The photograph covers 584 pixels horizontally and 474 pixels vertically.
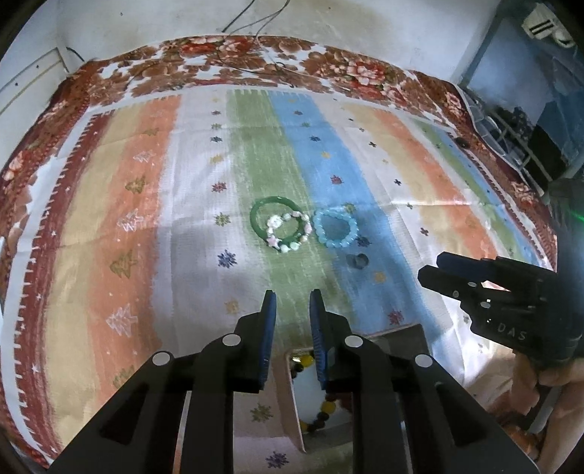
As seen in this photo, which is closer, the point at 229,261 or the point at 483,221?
the point at 229,261

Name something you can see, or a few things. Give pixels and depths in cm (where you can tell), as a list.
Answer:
- green bangle (253, 213)
- floral blanket (251, 54): 64.7 cm
- white-and-pink bead bracelet (289, 234)
- box (401, 333)
- small dark ring (357, 260)
- light blue bead bracelet (334, 227)

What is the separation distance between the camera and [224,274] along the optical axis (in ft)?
0.836

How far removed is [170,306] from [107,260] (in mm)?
111

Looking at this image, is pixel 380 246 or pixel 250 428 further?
pixel 380 246

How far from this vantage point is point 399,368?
0.065 metres

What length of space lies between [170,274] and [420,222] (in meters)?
0.407

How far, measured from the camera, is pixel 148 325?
0.196 metres

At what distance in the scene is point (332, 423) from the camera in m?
0.182

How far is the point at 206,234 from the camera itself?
27.6cm

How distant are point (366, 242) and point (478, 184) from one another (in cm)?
57.6

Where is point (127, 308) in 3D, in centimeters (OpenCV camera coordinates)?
(-18.2, 7.8, 19.9)

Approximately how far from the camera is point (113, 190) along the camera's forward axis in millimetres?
277

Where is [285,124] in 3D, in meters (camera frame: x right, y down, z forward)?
(-0.015, -0.239, 0.449)

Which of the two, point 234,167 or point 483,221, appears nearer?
point 234,167

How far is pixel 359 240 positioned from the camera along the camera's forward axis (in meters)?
0.323

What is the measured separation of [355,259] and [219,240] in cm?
17.9

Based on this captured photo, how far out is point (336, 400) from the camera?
0.644 ft
